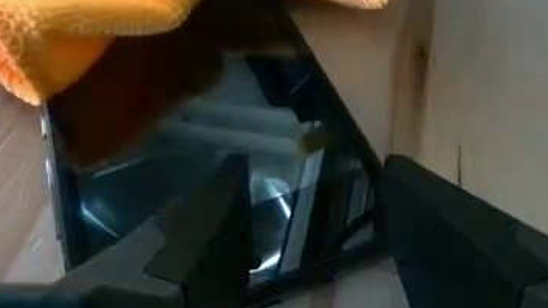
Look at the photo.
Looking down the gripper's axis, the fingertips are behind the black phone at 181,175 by 0.01 m.
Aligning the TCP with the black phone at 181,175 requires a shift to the left.
